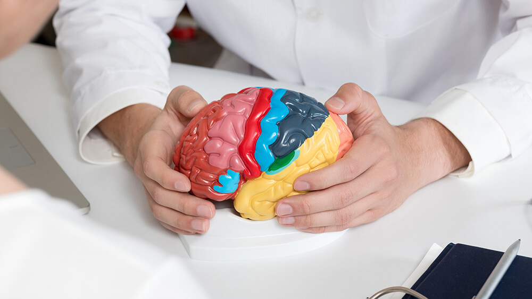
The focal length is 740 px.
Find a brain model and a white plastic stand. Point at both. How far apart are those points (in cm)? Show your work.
Brain model: pixel (258, 146), depth ≈ 64.6 cm
White plastic stand: pixel (249, 238), depth ≈ 65.3 cm
Gap across the image ≈ 8.2 cm
Depth gap = 65.3 - 64.6 = 0.7 cm
Distance = sqrt(gap across the image^2 + depth gap^2) = sqrt(8.2^2 + 0.7^2) = 8.2 cm
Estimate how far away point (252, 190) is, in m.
0.656
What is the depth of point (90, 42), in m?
0.876
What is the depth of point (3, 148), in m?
0.761
